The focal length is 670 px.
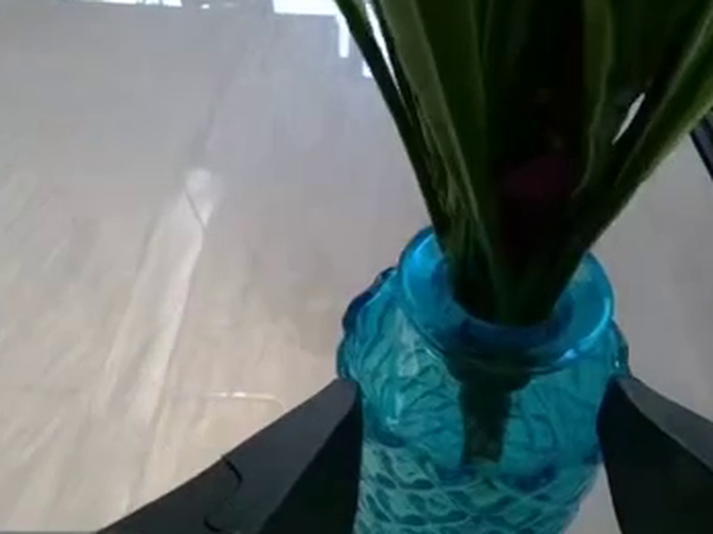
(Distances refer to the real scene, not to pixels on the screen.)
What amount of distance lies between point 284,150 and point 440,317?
0.285 meters

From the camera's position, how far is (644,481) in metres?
0.078

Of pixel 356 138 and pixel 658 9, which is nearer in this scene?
pixel 658 9

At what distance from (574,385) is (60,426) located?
20.1cm

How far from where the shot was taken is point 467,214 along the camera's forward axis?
88 millimetres

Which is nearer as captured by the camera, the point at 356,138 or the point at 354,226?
the point at 354,226

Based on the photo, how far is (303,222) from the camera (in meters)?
0.329

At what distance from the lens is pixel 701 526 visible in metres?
0.065

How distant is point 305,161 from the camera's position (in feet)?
1.202

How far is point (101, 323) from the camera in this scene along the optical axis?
278mm

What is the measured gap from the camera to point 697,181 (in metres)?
0.369

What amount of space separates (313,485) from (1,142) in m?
0.356

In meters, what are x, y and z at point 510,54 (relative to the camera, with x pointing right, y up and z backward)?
(0.018, 0.024, -0.076)

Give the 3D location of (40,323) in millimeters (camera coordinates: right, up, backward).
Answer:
(-127, -23, -276)

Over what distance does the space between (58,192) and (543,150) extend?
0.308m

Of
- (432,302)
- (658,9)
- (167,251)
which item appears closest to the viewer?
(658,9)

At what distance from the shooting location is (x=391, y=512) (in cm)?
12.1

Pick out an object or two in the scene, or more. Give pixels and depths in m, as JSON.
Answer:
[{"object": "blue textured vase", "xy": [473, 487], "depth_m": 0.107}]
